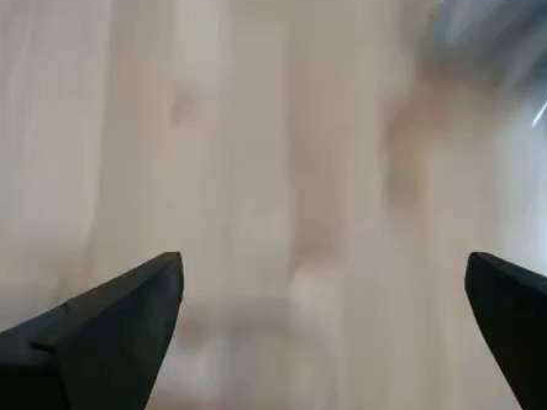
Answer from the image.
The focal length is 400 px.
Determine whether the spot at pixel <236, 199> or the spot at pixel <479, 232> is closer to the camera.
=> the spot at pixel <236, 199>
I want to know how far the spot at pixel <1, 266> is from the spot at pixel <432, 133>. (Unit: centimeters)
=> 36.9 centimetres
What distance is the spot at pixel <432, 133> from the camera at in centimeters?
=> 39.3 centimetres
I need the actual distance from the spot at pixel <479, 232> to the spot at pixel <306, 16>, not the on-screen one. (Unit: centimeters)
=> 26.4 centimetres
